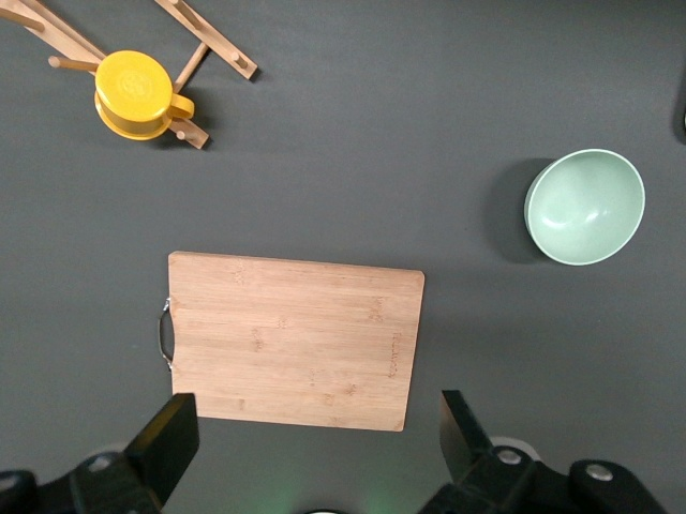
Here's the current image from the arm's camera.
### L/R offset to the cutting board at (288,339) from the tips?
2.7 inches to the left

### distance from camera to the cutting board?
22.0 inches

